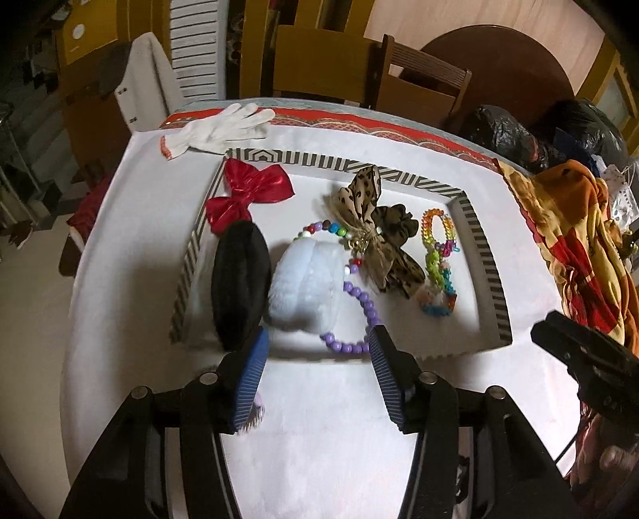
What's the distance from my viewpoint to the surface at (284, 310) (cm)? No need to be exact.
18 cm
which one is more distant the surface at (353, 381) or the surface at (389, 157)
the surface at (389, 157)
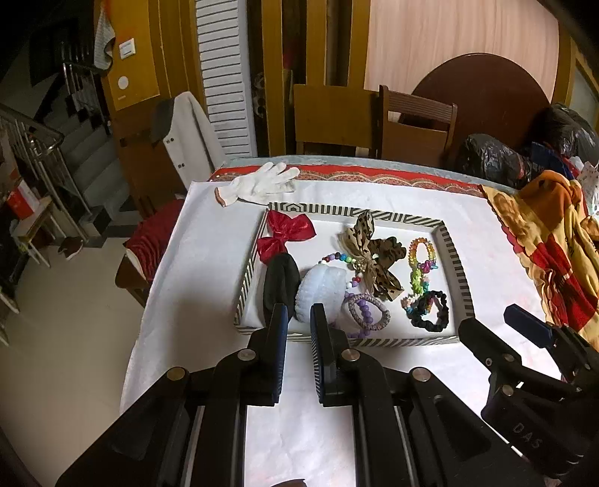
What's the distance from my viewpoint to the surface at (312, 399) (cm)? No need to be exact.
23 cm
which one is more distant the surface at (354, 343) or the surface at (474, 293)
the surface at (474, 293)
